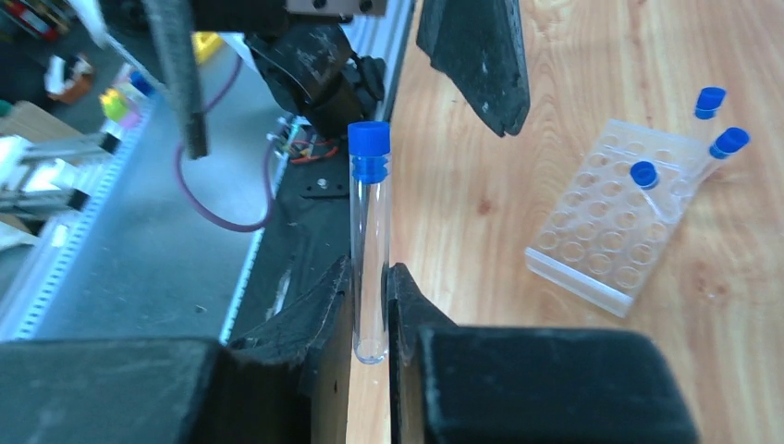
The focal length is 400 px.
What is the position of the tube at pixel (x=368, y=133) expressed in the camera frame? Axes: x right, y forward, z up. Answer in metres.
(-0.005, 0.110, 0.024)

